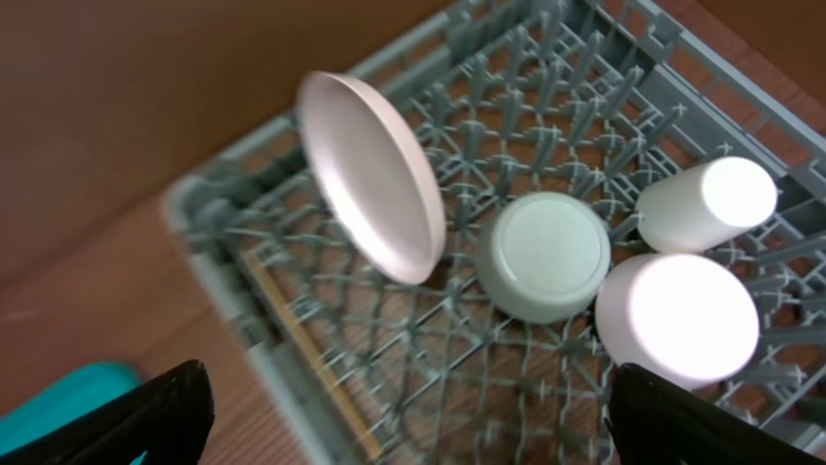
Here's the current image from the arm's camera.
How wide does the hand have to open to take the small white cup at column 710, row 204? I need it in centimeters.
roughly 6.4 centimeters
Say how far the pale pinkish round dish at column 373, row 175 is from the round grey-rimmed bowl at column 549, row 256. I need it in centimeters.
It's about 16.0 centimeters.
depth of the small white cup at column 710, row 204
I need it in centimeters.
Depth: 31.6 centimeters.
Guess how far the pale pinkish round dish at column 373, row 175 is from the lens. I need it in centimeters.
Estimated at 35.2 centimeters.
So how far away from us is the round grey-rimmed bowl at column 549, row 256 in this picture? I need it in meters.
0.342 meters, roughly.
